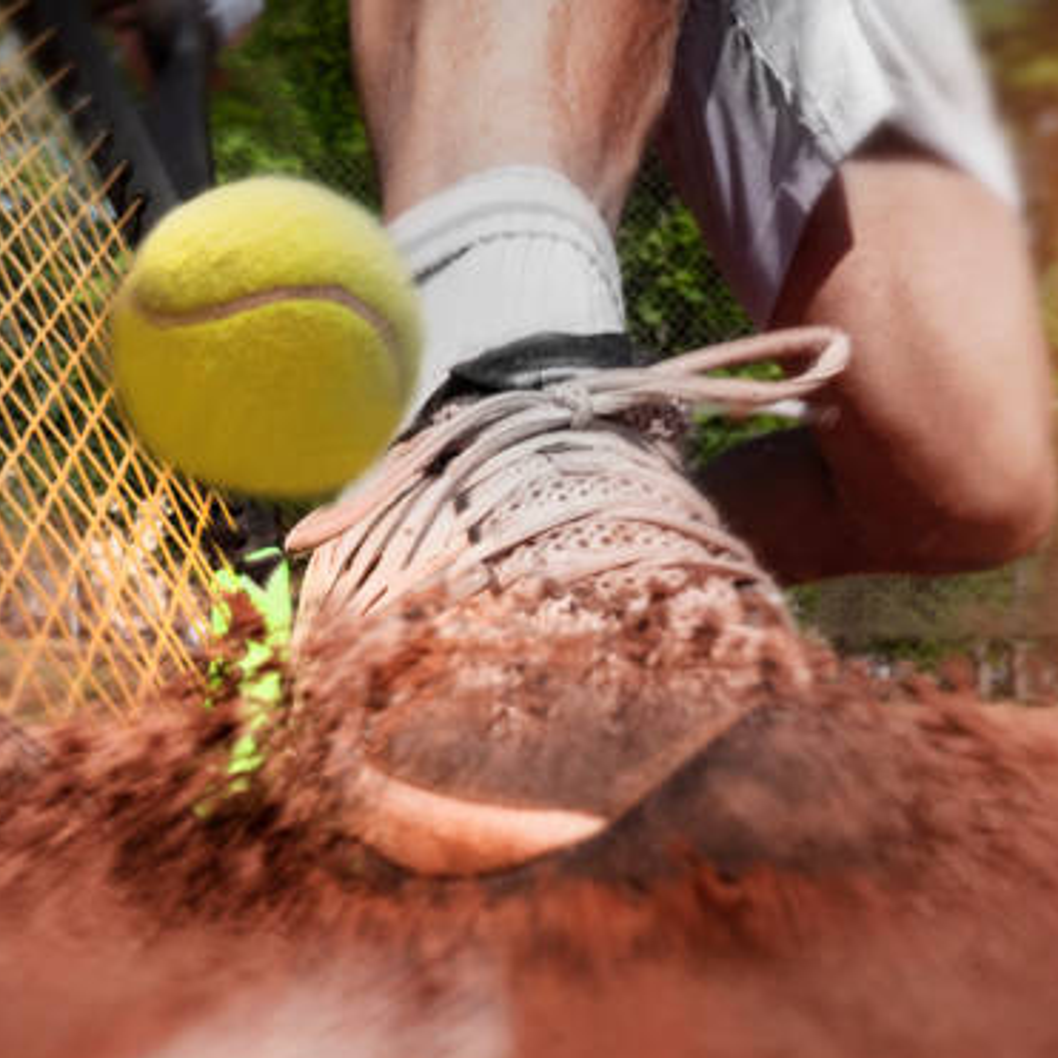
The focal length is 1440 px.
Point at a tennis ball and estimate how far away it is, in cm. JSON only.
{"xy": [266, 337], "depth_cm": 30.1}
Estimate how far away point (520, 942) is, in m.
0.183
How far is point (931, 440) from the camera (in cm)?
35.4
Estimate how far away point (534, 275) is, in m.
0.302
